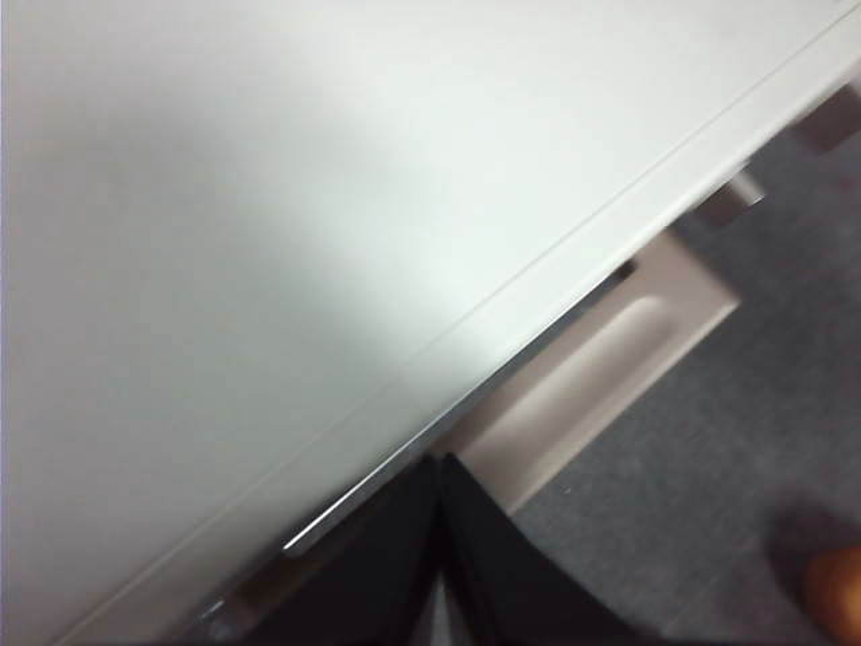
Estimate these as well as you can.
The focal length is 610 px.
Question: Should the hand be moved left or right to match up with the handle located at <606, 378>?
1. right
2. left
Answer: 1. right

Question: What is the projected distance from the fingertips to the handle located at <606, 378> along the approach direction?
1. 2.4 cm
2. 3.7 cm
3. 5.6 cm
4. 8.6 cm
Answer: 1. 2.4 cm

